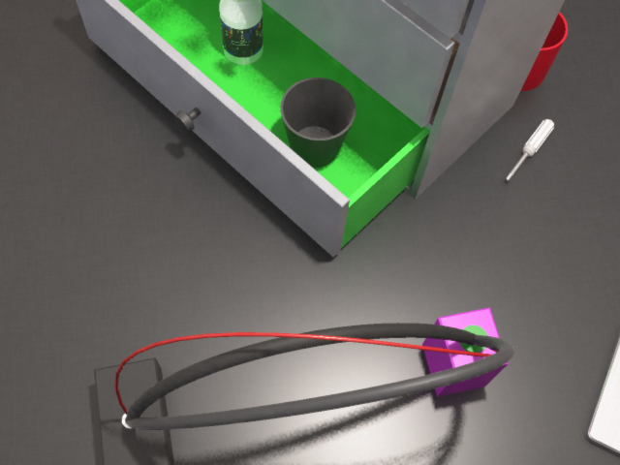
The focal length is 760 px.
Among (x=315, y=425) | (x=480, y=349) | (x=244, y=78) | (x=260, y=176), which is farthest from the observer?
(x=244, y=78)

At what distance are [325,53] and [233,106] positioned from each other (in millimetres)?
242

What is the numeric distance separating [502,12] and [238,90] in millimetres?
413

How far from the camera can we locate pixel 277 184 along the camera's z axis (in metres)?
0.890

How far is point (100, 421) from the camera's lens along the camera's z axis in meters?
0.786

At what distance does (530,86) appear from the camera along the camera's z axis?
3.416ft

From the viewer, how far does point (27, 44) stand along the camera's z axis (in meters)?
1.047

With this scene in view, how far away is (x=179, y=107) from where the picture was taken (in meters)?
0.959

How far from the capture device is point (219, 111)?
871mm

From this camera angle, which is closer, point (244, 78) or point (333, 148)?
point (333, 148)

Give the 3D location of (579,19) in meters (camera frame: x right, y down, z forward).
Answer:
(0.392, -0.309, 1.106)

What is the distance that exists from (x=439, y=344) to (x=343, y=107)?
0.314 meters

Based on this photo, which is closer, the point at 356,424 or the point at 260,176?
the point at 356,424

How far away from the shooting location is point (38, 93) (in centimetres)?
101.3

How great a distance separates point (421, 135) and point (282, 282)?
0.239 m

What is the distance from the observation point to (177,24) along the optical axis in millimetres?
1056

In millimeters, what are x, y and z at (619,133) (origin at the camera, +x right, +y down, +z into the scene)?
(416, -134, 1025)

